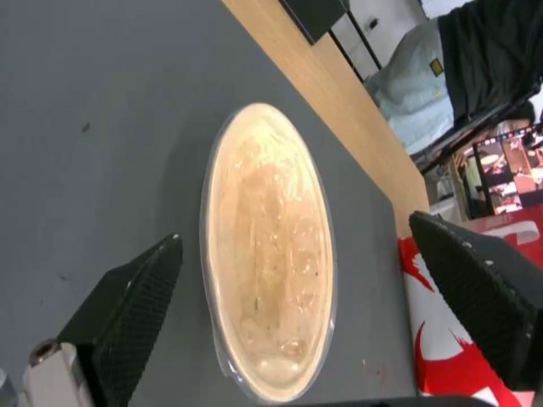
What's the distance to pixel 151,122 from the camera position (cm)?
25.3 cm

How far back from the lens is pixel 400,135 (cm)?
111.5 cm

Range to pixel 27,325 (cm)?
15.9 cm

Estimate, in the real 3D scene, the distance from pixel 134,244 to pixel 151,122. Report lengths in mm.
90 mm

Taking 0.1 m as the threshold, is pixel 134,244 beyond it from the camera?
Yep

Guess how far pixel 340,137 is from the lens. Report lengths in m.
0.558 m

